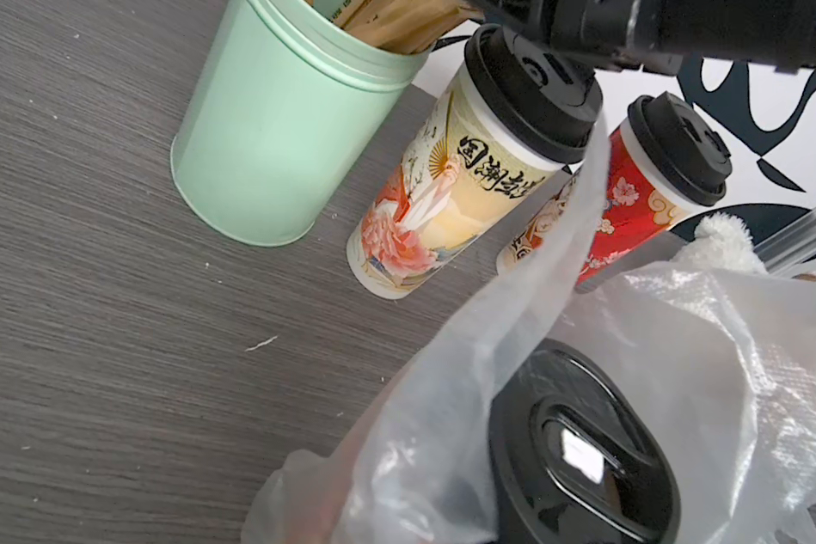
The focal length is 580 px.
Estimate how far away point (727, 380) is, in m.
0.190
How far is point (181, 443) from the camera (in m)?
0.285
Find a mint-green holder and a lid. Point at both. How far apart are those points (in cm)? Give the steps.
Mint-green holder: pixel (296, 88), depth ≈ 28.3 cm
Lid: pixel (685, 149), depth ≈ 37.6 cm
Gap across the image ≈ 23.9 cm
Depth gap = 37.6 − 28.3 = 9.3 cm
Total distance = √(gap across the image² + depth gap²) = √(23.9² + 9.3²) = 25.6 cm
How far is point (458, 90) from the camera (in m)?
0.302
